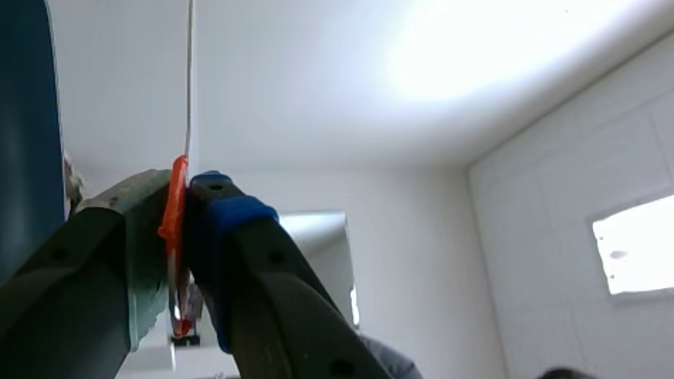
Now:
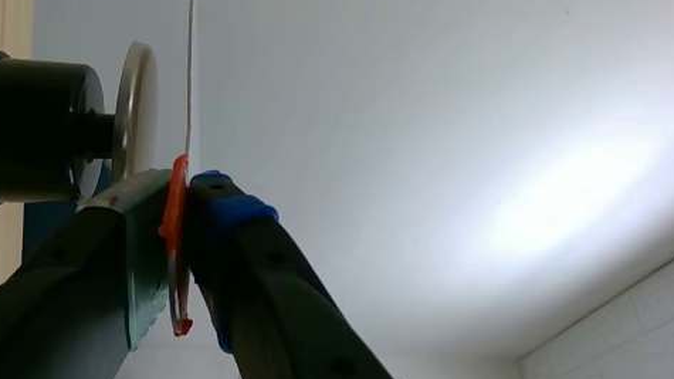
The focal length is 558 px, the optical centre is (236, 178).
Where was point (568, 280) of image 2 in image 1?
[518, 91]
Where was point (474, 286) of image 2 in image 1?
[428, 100]
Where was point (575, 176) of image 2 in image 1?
out of view
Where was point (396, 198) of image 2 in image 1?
[354, 12]
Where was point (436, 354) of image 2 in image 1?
[389, 168]
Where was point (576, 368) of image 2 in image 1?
[517, 173]
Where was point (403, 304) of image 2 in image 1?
[359, 122]
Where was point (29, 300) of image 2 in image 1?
on the gripper
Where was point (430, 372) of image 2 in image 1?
[383, 185]
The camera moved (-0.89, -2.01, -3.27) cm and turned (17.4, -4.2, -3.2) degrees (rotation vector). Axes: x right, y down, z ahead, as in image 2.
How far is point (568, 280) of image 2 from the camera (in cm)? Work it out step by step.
Same point in image 1: (518, 91)
Lens distortion: small
Corrected for the turn = (518, 91) rotated by (-17.4, 4.2, 3.2) degrees = (572, 280)
Parallax in x = 572 − 568 = 4 px, too small to triangulate
Estimated depth ≈ 208.1 cm
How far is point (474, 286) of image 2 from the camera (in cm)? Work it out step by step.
Same point in image 1: (428, 100)
Lens distortion: small
Corrected for the turn = (428, 100) rotated by (-17.4, 4.2, 3.2) degrees = (476, 284)
Parallax in x = 476 − 474 = 2 px, too small to triangulate
Estimated depth ≈ 214.3 cm
